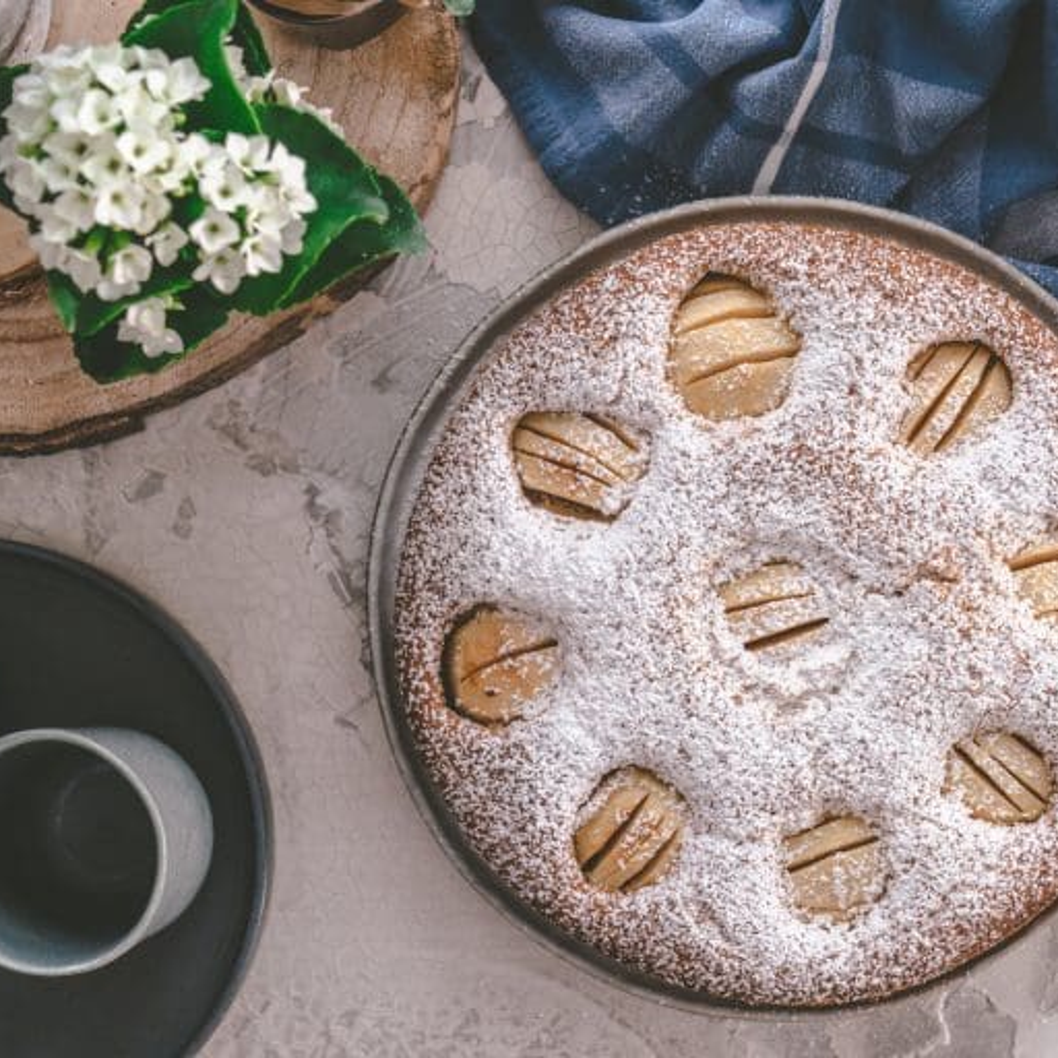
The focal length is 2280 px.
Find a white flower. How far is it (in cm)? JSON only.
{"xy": [141, 172], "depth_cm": 61.4}
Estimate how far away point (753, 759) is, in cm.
72.7
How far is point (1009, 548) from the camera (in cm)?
73.1
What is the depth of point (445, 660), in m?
0.739
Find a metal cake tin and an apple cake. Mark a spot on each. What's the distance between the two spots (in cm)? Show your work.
Metal cake tin: pixel (523, 308), depth: about 75.9 cm
Apple cake: pixel (786, 612), depth: about 73.3 cm
Offset across the image: about 13.2 cm
Depth offset = 75.9 - 73.3 = 2.6 cm
Straight-line distance = sqrt(offset across the image^2 + depth offset^2) = sqrt(13.2^2 + 2.6^2) = 13.5 cm
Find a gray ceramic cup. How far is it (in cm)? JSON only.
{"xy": [67, 848], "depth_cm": 77.6}
